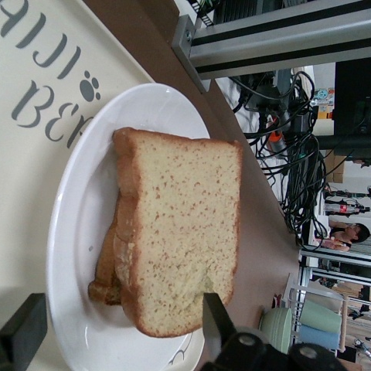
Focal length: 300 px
Prompt: Tell me how far the end effector's fingertips are from the plate seen at (76,231).
A. 3.8 cm
B. 5.6 cm
C. 1.8 cm
D. 2.6 cm
Response: B

Prompt: Is the gripper more to the left than the top slice seen at (185,231) is?
A. No
B. Yes
Response: B

Prompt: Given the gripper's current pointing direction, how far ahead of the fingertips is the top slice seen at (185,231)?
A. 5.0 cm
B. 0.6 cm
C. 2.4 cm
D. 1.1 cm
Response: A

